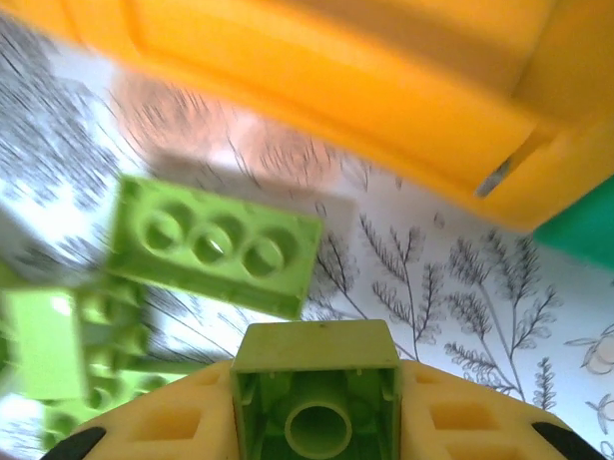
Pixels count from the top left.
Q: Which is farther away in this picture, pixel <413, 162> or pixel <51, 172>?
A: pixel <51, 172>
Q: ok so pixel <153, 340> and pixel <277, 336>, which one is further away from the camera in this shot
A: pixel <153, 340>
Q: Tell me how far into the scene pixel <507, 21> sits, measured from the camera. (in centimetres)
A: 11.3 centimetres
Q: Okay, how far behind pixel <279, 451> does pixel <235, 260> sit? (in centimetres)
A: 3.9 centimetres
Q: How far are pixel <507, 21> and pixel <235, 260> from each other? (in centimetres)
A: 10.8 centimetres
